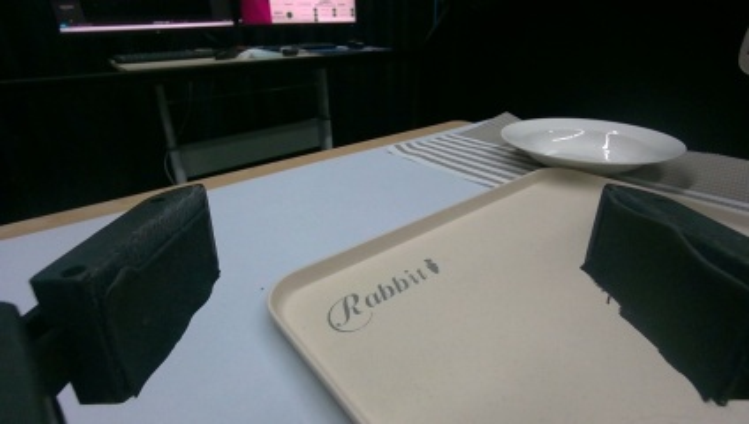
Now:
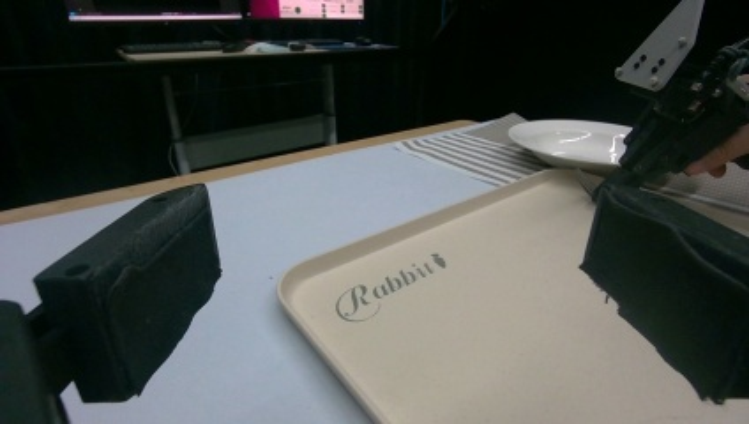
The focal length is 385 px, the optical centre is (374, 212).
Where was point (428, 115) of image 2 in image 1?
[423, 116]
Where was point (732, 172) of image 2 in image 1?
[726, 166]
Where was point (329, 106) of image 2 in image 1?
[324, 110]
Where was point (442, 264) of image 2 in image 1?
[435, 269]
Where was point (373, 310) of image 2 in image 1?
[366, 319]
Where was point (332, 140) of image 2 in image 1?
[328, 144]
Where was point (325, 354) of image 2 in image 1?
[316, 367]
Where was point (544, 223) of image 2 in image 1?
[539, 224]
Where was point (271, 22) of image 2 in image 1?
[263, 27]
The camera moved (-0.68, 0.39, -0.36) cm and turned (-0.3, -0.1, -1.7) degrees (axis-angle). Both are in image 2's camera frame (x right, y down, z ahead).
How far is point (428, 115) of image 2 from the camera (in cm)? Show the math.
Match in image 1: (423, 116)
Lens distortion: small
With the camera's turn undone = (423, 116) rotated by (0.3, 0.1, 1.7) degrees = (427, 115)
Disparity in x = 427 − 428 = -1 px, too small to triangulate
Depth ≈ 156.8 cm
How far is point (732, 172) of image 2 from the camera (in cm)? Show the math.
Match in image 1: (726, 166)
Lens distortion: small
With the camera's turn undone = (726, 166) rotated by (0.3, 0.1, 1.7) degrees = (729, 174)
Disparity in x = 729 − 732 = -3 px, too small to triangulate
Depth ≈ 49.0 cm
